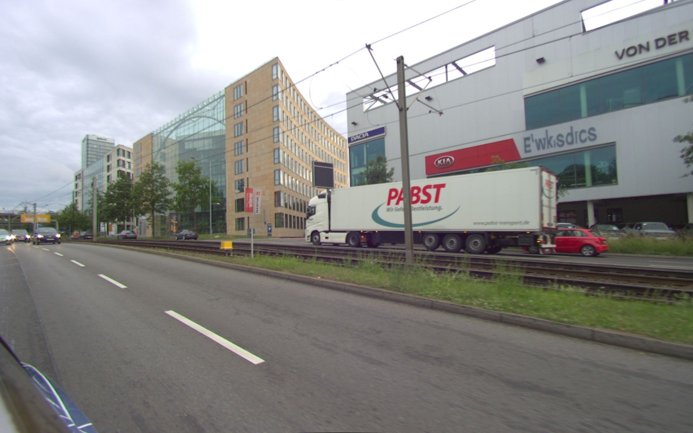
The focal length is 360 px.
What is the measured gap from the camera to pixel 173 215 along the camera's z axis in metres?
61.5

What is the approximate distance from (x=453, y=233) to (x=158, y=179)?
6421 cm

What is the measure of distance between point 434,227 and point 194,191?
1875 inches

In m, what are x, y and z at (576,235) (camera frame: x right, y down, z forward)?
(11.16, 0.91, 17.05)

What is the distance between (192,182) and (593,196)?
49.2 metres

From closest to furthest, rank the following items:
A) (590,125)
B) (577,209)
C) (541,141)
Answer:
(577,209)
(590,125)
(541,141)

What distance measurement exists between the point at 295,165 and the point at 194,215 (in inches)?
831

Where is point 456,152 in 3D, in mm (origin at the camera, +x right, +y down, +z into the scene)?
(11822, -6248, 37088)

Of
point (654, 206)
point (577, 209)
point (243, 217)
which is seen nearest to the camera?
point (577, 209)

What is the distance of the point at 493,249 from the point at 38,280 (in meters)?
17.4

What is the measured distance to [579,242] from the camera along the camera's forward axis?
18.0 m

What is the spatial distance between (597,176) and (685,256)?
1330 cm

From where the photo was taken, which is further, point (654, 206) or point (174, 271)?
point (654, 206)

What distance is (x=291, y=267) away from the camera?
9.69m

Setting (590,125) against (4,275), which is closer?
(4,275)

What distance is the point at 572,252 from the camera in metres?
18.2

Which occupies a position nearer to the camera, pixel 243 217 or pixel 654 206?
pixel 654 206

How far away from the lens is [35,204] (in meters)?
70.6

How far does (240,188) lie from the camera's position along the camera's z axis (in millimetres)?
65825

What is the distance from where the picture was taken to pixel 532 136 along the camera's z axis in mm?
31940

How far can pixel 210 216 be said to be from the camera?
5286cm

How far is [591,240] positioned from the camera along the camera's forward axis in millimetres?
17667

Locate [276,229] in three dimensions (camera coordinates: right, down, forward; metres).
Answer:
(-10.37, 2.27, 57.99)
